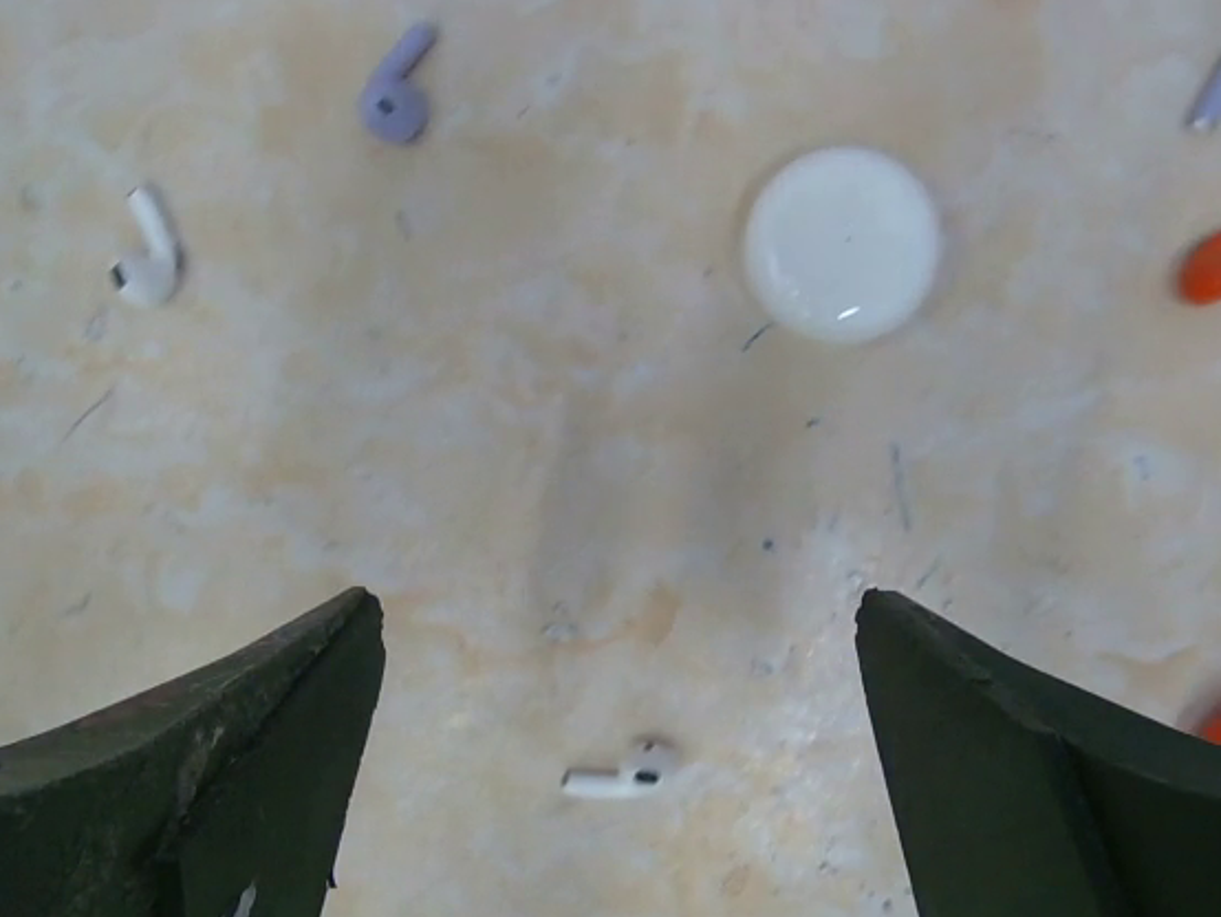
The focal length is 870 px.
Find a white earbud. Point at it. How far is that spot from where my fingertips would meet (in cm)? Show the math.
Where the fingertips would meet: at (626, 605), depth: about 14.9 cm
White earbud: at (146, 276), depth: about 23.1 cm
Forward = object depth - fingertip depth = 23.1 - 14.9 = 8.2 cm
Right of the fingertips: about -13.2 cm
Down from the fingertips: about -7.7 cm
Distance = sqrt(forward^2 + right^2 + down^2) = sqrt(8.2^2 + (-13.2)^2 + (-7.7)^2) = 17.3 cm
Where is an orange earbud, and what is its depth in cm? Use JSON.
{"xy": [1213, 272], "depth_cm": 22.0}
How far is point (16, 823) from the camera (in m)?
0.060
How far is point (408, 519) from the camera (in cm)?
24.1
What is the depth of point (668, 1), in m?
0.229
